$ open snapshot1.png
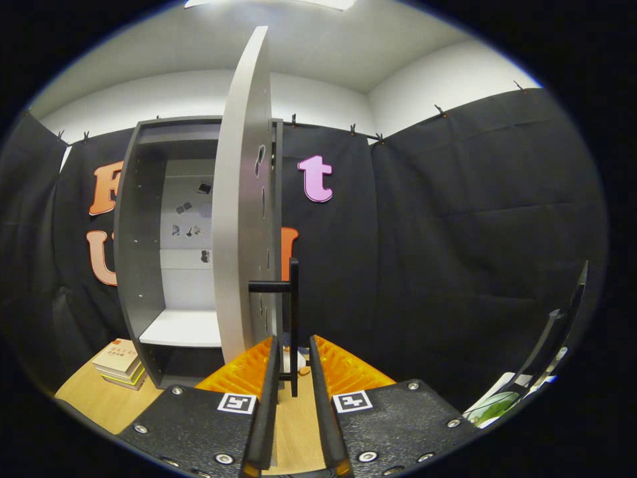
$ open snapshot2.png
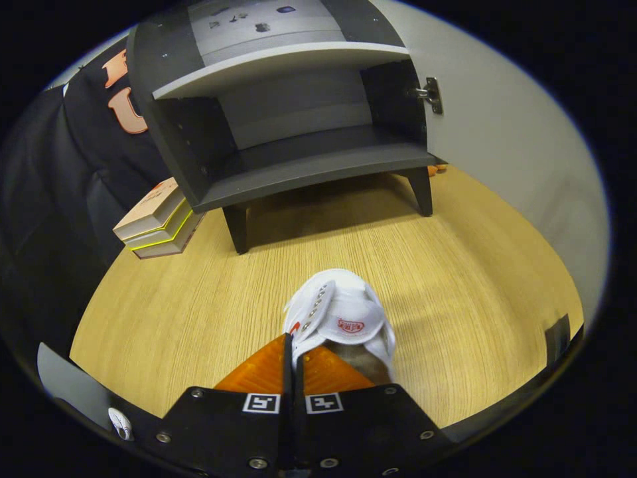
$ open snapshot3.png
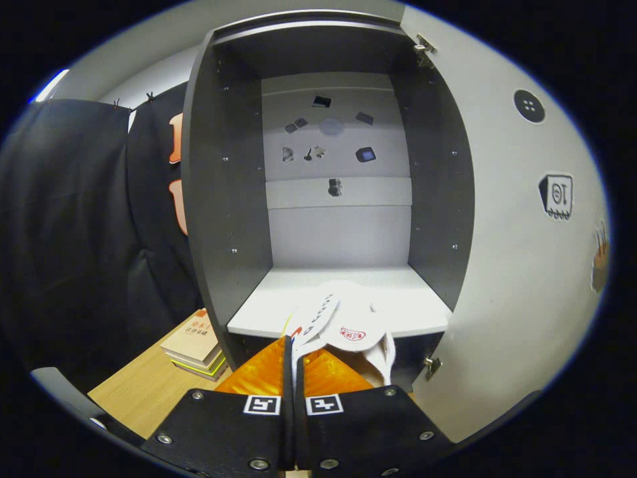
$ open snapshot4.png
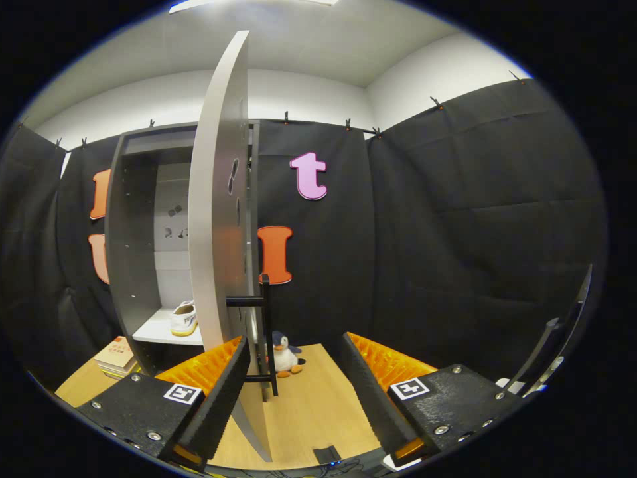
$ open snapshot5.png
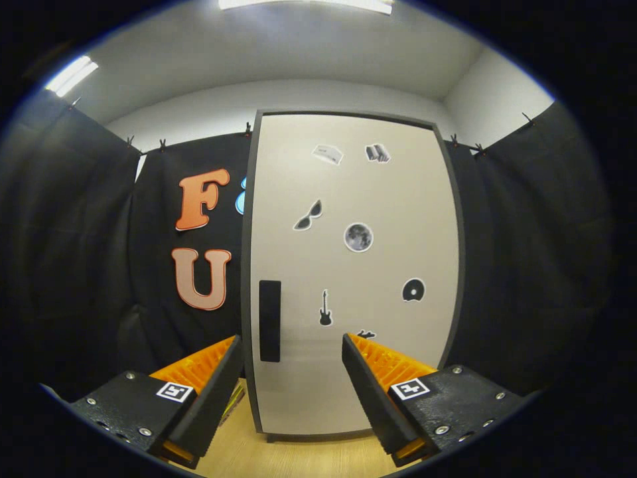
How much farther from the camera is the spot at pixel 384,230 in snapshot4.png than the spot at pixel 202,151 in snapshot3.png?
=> 84.0 centimetres.
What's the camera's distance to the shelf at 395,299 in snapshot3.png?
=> 33.1 centimetres.
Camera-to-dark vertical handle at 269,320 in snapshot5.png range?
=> 25.8 centimetres.
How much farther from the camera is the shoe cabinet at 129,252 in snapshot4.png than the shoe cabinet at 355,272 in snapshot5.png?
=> 12.1 centimetres.
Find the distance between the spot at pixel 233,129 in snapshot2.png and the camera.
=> 43.0 centimetres.
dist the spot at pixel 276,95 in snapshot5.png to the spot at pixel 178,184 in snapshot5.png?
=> 82.0 centimetres.
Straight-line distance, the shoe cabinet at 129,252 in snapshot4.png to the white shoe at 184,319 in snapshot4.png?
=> 25.8 centimetres.
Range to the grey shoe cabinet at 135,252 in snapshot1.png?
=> 38.5 centimetres.
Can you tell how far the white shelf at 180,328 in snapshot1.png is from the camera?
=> 43.4 centimetres.
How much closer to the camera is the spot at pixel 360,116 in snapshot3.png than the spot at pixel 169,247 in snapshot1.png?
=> 14.8 centimetres.
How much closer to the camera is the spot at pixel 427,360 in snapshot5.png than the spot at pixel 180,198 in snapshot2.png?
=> 8.6 centimetres.
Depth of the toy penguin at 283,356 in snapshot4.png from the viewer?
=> 68.1 centimetres.
